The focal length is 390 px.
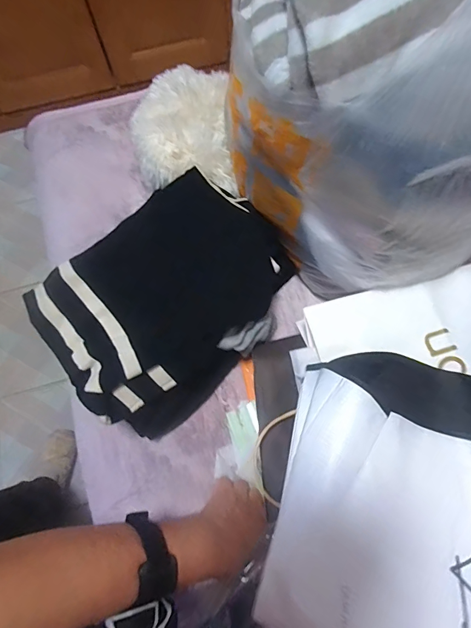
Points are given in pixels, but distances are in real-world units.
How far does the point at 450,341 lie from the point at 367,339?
9.3cm

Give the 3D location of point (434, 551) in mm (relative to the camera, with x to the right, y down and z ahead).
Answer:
(177, 211, 348)

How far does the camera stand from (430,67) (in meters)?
0.272

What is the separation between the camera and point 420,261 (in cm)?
41.2

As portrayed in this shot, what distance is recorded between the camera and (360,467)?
1.092 feet

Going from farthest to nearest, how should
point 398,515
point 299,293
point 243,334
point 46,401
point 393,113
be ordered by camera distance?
1. point 46,401
2. point 299,293
3. point 243,334
4. point 398,515
5. point 393,113

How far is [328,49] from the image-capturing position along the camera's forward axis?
0.967ft

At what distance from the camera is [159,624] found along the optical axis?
32.5cm

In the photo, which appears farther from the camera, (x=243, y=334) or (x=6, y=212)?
(x=6, y=212)

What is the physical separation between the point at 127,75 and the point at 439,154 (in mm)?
1117

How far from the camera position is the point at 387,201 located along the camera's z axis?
13.33 inches

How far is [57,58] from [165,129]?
3.403 feet

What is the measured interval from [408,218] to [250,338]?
207 millimetres

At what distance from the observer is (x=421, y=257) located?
40.6 centimetres

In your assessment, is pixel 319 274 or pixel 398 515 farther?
pixel 319 274

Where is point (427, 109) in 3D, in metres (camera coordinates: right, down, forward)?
(0.136, -0.145, 0.278)

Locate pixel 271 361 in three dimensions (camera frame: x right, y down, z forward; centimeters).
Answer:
(4.3, 5.7, 47.4)

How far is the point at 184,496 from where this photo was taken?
45.4cm

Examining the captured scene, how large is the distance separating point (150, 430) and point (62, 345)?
13.7 cm

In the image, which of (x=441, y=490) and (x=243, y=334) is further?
(x=243, y=334)

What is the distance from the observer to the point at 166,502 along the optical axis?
1.479 ft

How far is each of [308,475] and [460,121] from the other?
29.3 centimetres

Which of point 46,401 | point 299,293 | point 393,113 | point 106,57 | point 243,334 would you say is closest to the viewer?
point 393,113
